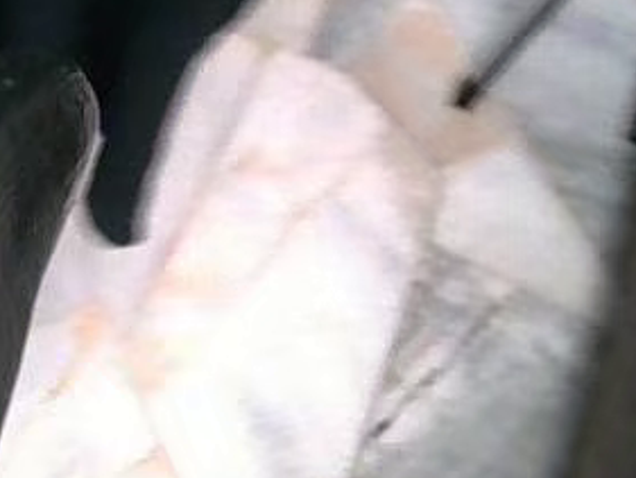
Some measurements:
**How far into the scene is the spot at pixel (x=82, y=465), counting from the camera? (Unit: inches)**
The depth of the spot at pixel (x=82, y=465) is 32.2 inches.

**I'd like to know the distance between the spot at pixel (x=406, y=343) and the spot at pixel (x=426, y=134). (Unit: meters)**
The vector from the spot at pixel (x=406, y=343) to the spot at pixel (x=426, y=134) has a length of 0.224 meters.

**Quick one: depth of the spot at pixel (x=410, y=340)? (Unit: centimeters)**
The spot at pixel (x=410, y=340) appears at a camera distance of 96.1 centimeters.

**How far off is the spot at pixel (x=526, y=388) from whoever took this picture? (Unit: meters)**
From the lens, the spot at pixel (x=526, y=388) is about 1.001 meters away.

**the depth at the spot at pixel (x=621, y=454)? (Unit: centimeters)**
The z-distance from the camera to the spot at pixel (x=621, y=454) is 88.3 centimeters.

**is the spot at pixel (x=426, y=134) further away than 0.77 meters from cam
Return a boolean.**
true

